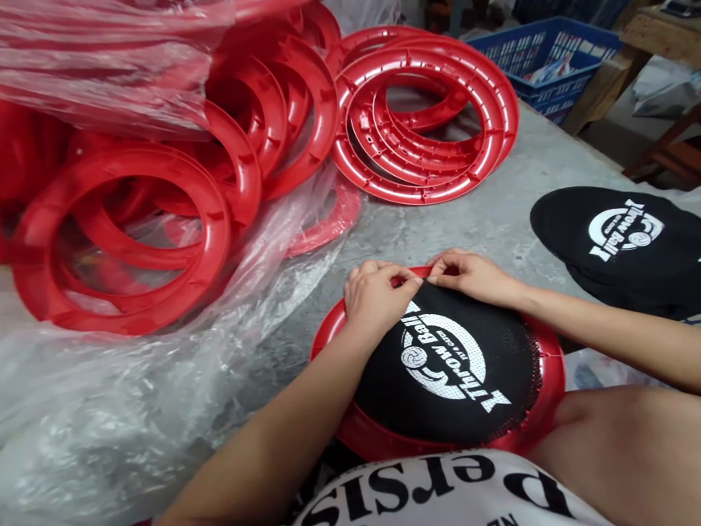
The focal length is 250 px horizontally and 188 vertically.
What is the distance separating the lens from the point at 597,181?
1.238 feet

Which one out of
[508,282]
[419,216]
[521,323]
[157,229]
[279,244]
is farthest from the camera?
[157,229]

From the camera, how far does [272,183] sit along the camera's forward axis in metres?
0.400

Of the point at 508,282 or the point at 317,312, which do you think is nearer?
the point at 508,282

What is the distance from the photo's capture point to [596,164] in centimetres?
40.0

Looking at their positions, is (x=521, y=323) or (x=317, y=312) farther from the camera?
(x=317, y=312)

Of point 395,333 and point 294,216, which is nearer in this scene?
point 395,333

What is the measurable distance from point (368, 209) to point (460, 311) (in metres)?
0.279

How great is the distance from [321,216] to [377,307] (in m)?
0.228

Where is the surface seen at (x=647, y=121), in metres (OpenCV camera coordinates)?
(1.846, -1.189, 1.229)

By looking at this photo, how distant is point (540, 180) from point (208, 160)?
567 mm

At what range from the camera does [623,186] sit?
1.177ft

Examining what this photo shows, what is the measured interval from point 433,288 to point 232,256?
11.17 inches

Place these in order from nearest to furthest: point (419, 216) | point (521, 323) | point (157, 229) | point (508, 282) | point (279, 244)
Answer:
point (508, 282) < point (521, 323) < point (279, 244) < point (419, 216) < point (157, 229)

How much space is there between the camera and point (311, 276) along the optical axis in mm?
396

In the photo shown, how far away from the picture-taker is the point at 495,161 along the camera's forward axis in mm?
402

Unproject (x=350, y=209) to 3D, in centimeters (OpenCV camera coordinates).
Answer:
(0.2, -11.4, 42.4)

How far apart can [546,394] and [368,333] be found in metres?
0.214

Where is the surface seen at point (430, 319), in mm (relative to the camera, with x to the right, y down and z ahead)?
(101, 94, 303)

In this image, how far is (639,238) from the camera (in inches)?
11.50

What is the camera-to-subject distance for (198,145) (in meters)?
0.478

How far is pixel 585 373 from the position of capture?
72.7cm

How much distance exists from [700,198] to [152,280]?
1418 millimetres
